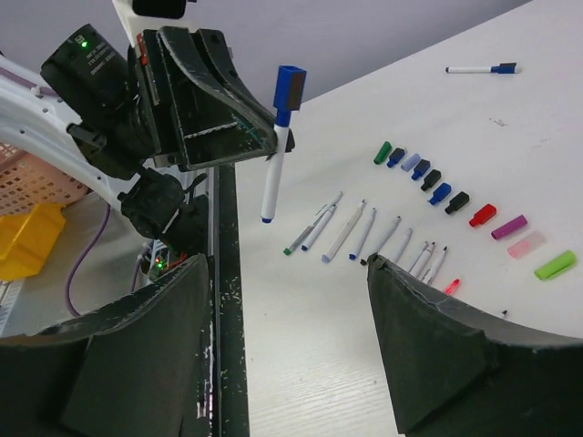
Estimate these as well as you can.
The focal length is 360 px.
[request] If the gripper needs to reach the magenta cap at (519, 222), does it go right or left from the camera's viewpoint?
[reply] right
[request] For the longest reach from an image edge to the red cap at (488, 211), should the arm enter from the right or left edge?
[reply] left
